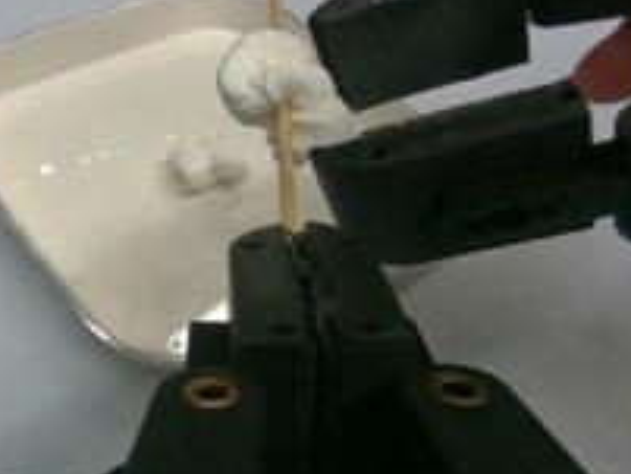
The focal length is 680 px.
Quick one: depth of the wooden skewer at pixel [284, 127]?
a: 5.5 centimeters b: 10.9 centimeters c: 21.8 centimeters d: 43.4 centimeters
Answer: b
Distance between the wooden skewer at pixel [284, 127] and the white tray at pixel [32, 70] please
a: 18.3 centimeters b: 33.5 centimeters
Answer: a
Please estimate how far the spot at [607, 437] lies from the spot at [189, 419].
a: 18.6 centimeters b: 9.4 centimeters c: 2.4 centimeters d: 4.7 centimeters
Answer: a
